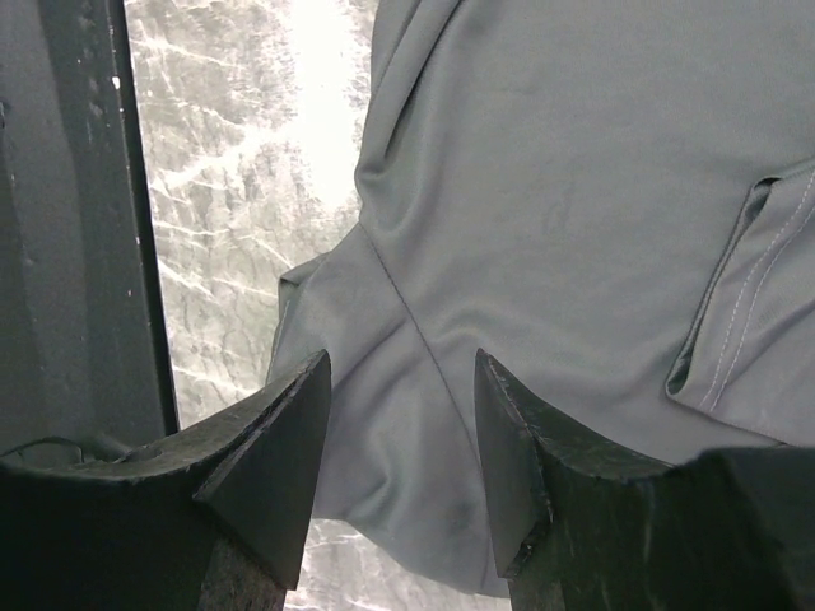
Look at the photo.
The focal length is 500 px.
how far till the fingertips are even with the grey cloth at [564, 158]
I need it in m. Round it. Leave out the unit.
0.12
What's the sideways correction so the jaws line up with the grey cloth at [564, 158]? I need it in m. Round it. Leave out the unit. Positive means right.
+0.07
